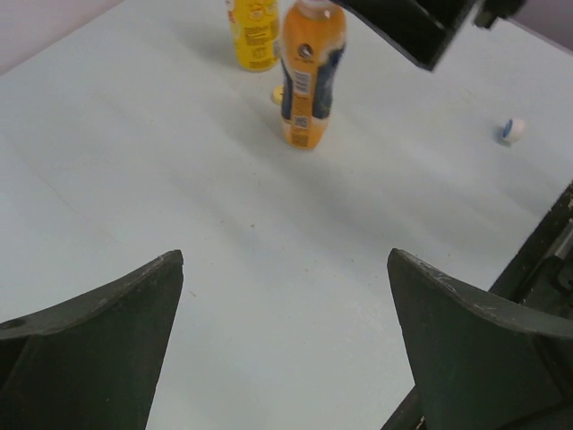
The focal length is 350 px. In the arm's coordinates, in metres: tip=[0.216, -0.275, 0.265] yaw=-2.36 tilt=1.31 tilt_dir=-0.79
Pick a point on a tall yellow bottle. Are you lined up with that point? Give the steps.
Tall yellow bottle: at (313, 39)
Where the gripper would land if lowered straight down: (291, 331)
Error right in the picture ≈ 0.023 m
Error up in the picture ≈ 0.224 m
Picture right, in the arm's axes = (cos(yaw), sin(yaw)) = (cos(-2.36), sin(-2.36)) = (-0.710, -0.704)
Picture up, in the arm's axes = (-sin(yaw), cos(yaw)) = (0.704, -0.710)
Move = error right × picture right + error up × picture up = 0.023 × (-0.710, -0.704) + 0.224 × (0.704, -0.710) = (0.141, -0.175) m
New position = tip + move = (0.216, -0.275) + (0.141, -0.175) = (0.357, -0.450) m
Length of the move = √(0.141² + (-0.175)²) = 0.225 m
Lined up (within 0.02 m)? 0.225 ≥ 0.02, so no
